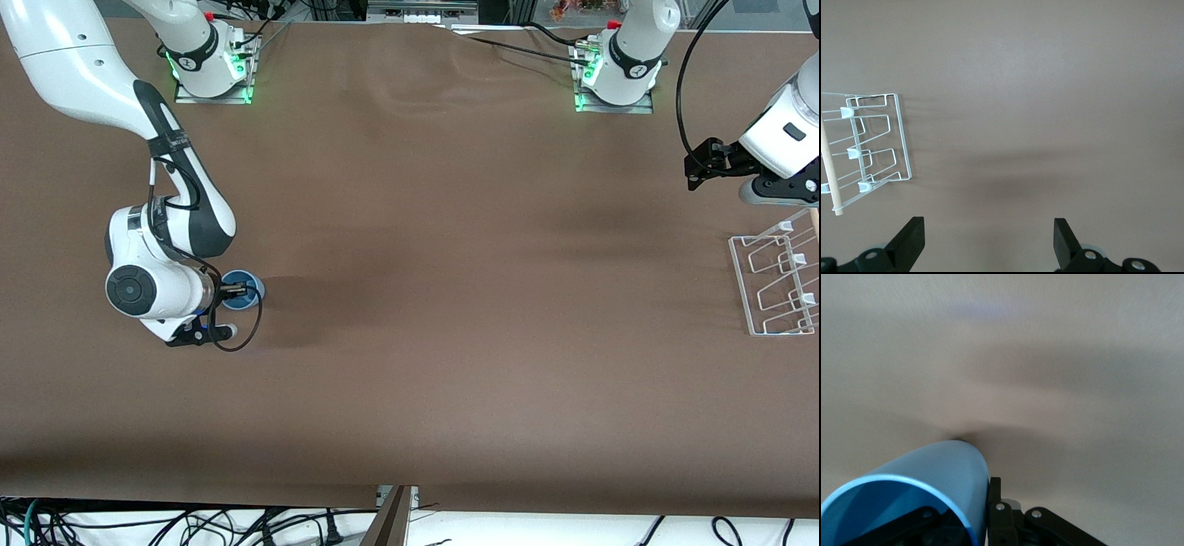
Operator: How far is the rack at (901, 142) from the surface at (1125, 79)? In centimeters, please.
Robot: 58.2
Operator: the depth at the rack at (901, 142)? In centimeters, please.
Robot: 57.8
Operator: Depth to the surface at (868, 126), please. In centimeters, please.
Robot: 57.6
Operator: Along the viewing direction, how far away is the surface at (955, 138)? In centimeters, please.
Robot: 56.8
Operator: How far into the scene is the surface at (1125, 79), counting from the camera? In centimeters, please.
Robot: 51.6
